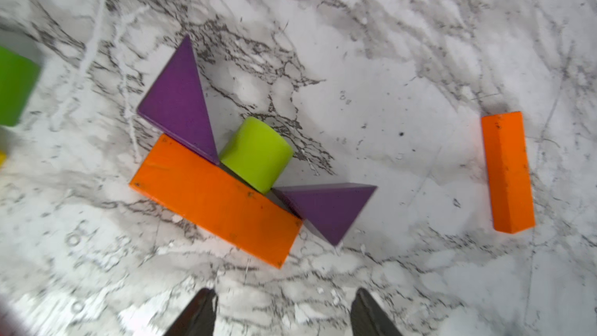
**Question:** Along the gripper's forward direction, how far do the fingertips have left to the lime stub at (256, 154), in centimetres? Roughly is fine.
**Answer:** Around 7 centimetres.

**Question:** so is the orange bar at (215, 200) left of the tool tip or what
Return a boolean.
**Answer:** True

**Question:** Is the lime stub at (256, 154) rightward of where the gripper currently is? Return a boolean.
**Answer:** False

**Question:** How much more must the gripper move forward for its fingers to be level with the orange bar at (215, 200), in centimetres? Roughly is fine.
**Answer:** Around 5 centimetres.

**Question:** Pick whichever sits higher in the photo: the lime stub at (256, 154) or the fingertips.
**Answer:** The lime stub at (256, 154).

